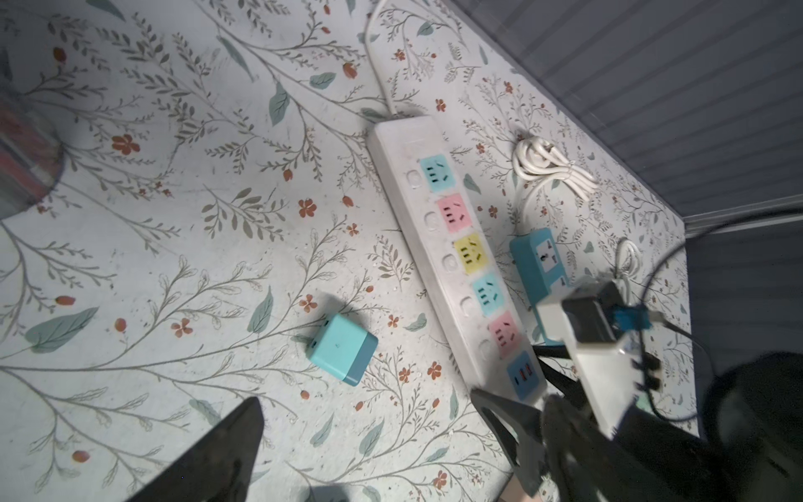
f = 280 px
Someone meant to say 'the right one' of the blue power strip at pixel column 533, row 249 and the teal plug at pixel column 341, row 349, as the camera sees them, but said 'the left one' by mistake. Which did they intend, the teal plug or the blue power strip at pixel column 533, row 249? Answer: the blue power strip
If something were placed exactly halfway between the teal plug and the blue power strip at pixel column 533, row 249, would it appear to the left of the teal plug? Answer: no
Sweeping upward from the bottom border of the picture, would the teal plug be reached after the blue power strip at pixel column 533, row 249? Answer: no
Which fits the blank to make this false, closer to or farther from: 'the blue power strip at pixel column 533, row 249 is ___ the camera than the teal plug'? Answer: closer to
